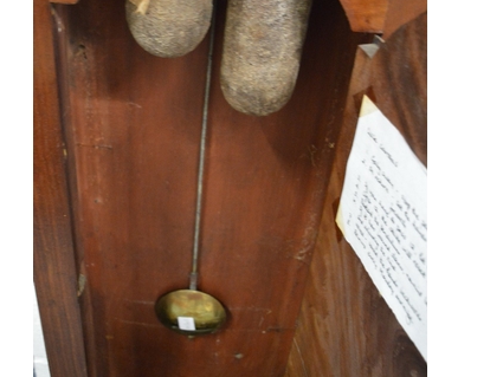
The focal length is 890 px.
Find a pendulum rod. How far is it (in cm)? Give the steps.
Position in the image: (201, 164)
Opposite edges: (194, 290), (213, 13)
Size in pixels = sqrt((213 - 194)**2 + (290 - 13)**2) = 278 px
True size ~ 33.8 cm
Depth = focal length * true size / size in pixels = 890 * 33.8 / 278 = 108.2 cm
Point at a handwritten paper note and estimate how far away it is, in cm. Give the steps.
Position in the image: (388, 218)
Opposite edges: (365, 97), (426, 359)
Size in pixels = sqrt((426 - 365)**2 + (359 - 97)**2) = 269 px
True size ~ 23.4 cm
Depth = focal length * true size / size in pixels = 890 * 23.4 / 269 = 77.4 cm
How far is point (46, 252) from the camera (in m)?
0.942
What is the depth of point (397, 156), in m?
0.751
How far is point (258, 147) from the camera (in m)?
1.026
